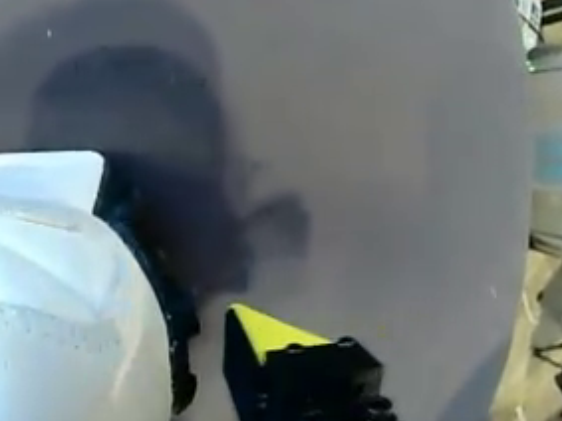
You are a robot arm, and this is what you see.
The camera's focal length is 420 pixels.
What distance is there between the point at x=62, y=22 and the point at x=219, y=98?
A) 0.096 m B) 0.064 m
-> B)
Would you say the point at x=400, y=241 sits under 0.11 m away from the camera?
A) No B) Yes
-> A)
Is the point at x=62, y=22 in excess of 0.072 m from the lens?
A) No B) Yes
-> B)
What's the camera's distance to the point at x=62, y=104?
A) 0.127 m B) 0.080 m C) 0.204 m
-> A)
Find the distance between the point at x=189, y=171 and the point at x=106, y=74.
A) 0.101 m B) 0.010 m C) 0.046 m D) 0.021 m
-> C)
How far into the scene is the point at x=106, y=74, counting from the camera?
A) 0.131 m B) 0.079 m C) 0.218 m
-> A)
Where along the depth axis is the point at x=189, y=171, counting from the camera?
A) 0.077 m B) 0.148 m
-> B)
